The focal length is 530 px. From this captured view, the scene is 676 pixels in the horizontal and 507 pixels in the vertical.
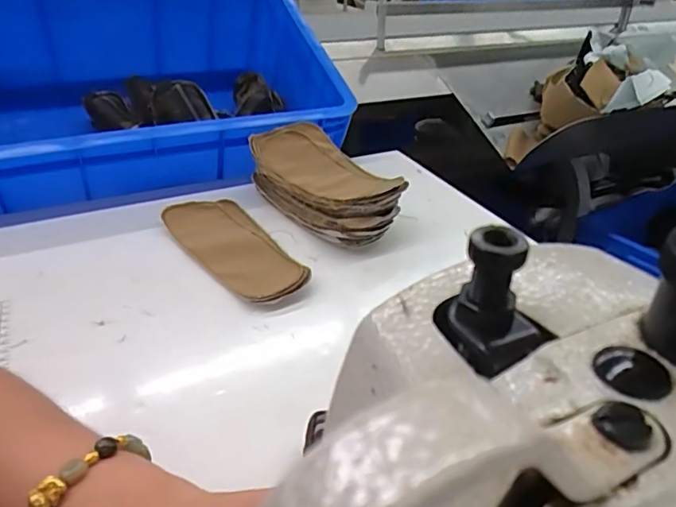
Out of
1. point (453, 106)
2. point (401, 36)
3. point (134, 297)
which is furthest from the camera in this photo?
point (401, 36)

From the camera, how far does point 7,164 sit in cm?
54.6

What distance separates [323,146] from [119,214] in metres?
0.244

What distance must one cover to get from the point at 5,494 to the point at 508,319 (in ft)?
0.868

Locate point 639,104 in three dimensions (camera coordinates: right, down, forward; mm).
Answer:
(533, -264, 943)

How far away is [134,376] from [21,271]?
6.61 inches

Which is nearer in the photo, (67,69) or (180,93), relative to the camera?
(180,93)

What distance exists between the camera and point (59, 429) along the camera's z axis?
0.275 metres

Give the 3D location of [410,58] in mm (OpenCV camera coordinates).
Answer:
(157, -420, 1145)

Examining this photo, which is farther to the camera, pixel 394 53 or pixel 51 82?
pixel 394 53

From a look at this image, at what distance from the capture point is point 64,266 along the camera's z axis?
498mm

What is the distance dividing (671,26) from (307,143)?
135.7 cm

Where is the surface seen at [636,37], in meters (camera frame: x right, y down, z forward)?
(0.782, -0.566, 1.395)

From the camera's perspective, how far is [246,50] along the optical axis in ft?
3.010

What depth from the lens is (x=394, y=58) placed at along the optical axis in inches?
44.70

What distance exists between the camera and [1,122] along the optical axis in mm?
780

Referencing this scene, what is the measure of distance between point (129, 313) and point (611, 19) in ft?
4.684

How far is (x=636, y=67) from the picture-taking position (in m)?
1.048

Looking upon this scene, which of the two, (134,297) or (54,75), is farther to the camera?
(54,75)

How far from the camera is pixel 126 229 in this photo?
559 mm

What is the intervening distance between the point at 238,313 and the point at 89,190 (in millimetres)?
291

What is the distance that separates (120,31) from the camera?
0.834 metres

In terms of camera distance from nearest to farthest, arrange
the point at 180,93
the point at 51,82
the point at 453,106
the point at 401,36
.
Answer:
the point at 180,93 → the point at 51,82 → the point at 453,106 → the point at 401,36
